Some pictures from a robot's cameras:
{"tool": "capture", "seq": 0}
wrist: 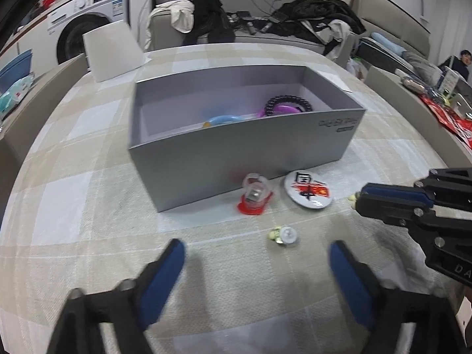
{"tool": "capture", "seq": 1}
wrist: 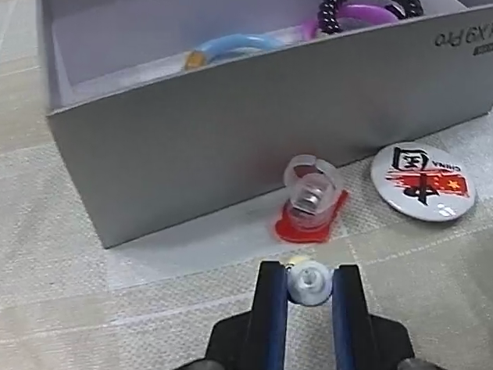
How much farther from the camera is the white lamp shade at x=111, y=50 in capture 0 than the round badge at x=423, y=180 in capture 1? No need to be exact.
62 millimetres
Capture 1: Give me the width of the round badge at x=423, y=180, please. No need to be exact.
around 41 millimetres
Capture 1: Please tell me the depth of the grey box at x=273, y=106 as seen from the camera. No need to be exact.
around 146 millimetres
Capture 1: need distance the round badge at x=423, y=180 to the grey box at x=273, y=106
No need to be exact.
around 67 millimetres
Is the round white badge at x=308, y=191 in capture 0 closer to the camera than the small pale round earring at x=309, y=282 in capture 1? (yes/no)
no
